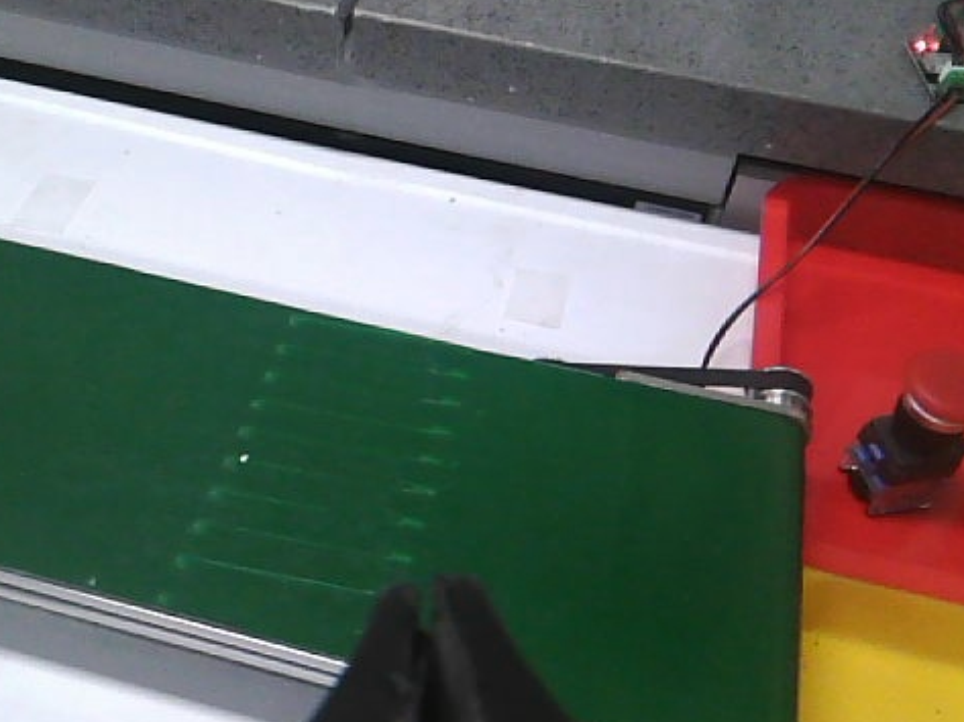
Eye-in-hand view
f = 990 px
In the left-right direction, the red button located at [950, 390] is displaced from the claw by 21.0 cm right.
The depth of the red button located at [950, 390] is 40.2 cm.
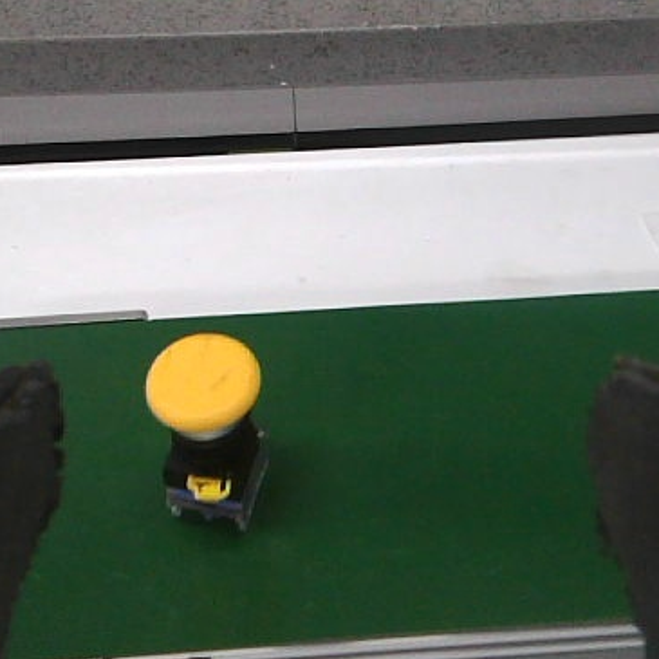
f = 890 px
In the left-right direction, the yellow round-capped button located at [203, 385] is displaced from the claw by 4.0 cm left.
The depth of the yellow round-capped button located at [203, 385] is 30.1 cm.
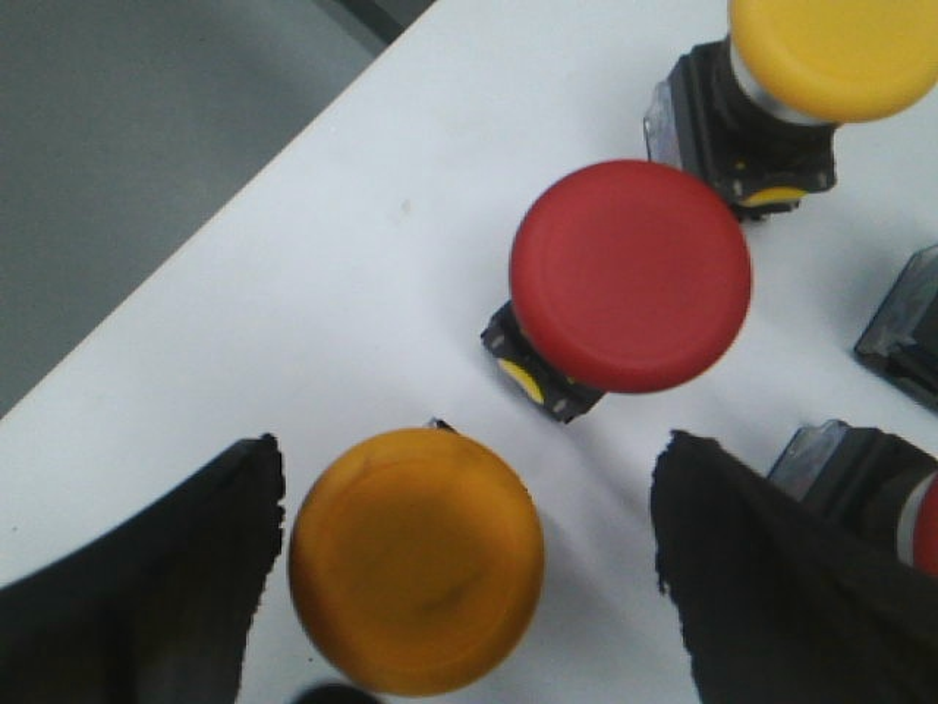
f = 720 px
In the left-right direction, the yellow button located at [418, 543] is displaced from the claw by 0.7 cm left.
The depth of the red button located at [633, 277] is 11.3 cm.
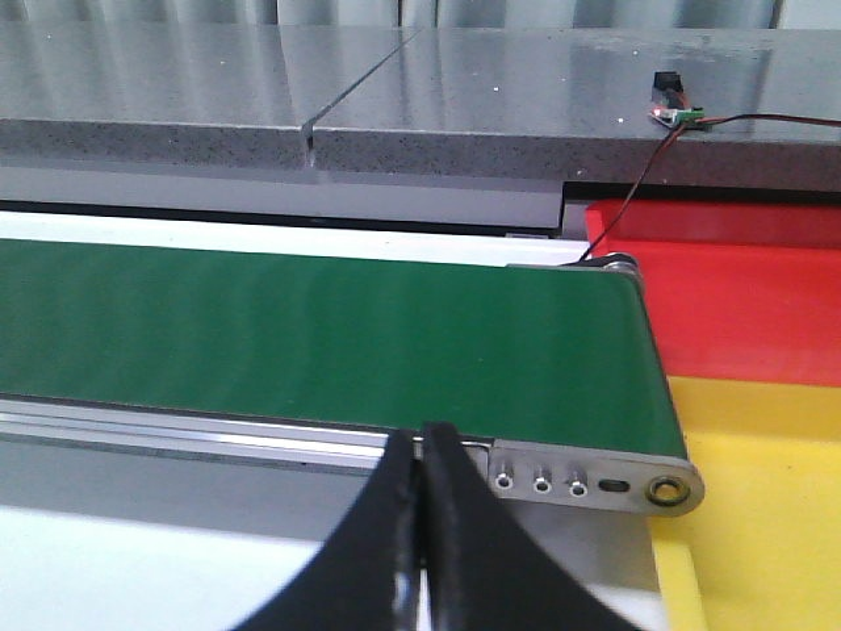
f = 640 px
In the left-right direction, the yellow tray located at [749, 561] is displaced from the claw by 14.1 cm right.
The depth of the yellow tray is 27.9 cm.
